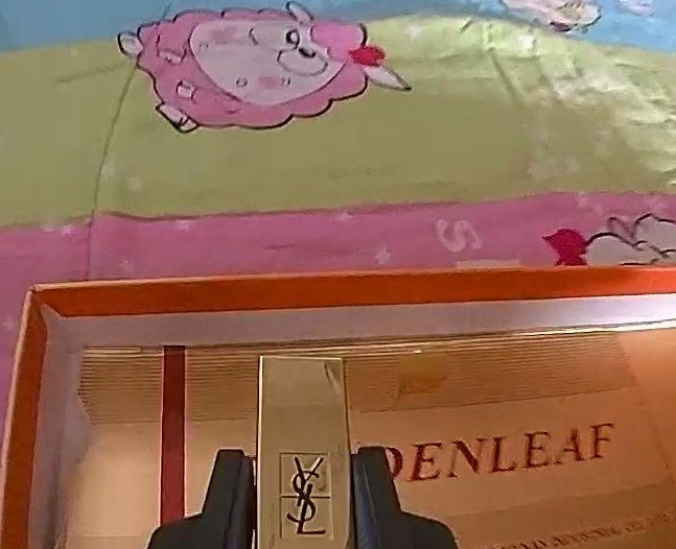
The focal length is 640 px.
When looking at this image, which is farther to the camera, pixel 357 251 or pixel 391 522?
pixel 357 251

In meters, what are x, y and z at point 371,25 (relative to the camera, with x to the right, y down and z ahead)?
(0.018, -0.130, 0.316)

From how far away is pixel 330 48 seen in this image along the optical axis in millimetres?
299

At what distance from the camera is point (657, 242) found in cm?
24.4

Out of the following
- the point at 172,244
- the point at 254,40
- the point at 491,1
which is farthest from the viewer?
the point at 491,1

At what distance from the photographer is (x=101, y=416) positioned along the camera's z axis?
0.173 meters

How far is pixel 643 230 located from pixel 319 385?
0.603 feet

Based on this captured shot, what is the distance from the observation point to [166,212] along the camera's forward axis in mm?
225

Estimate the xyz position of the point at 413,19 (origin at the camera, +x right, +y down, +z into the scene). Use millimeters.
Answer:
(41, -137, 323)

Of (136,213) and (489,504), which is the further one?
(136,213)

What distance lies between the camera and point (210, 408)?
0.581 feet

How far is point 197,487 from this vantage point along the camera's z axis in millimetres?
162

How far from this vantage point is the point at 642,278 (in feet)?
0.628

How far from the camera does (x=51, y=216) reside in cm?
21.9

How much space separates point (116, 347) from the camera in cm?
18.3

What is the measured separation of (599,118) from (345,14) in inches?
5.55

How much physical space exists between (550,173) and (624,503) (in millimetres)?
142

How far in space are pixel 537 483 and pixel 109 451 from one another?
0.123 meters

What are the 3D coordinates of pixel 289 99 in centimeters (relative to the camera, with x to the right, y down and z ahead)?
(-2.0, -7.6, 27.1)

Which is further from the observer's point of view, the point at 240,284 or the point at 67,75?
the point at 67,75

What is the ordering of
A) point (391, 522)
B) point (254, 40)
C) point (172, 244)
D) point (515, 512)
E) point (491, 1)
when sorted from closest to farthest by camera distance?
1. point (391, 522)
2. point (515, 512)
3. point (172, 244)
4. point (254, 40)
5. point (491, 1)

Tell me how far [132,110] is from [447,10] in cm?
18.3

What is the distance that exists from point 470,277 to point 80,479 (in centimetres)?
12.4
